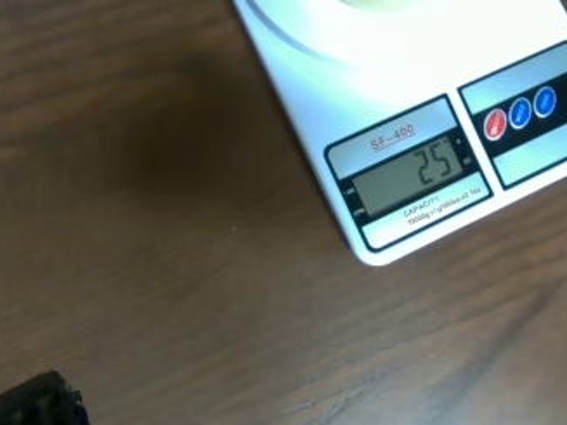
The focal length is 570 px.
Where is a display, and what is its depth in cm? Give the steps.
Position in the image: (415, 172)
Edge pixels: (361, 197), (454, 155)
Apparent size = √((454 − 361)² + (197 − 155)²) = 102 px
Physical size ≈ 5.0 cm
Depth = focal length × physical size / apparent size = 570 × 5.0 / 102 = 27.9 cm
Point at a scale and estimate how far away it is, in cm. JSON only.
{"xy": [443, 94], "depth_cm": 27.5}
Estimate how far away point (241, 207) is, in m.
0.280
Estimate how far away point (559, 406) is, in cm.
27.7
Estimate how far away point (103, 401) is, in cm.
26.0
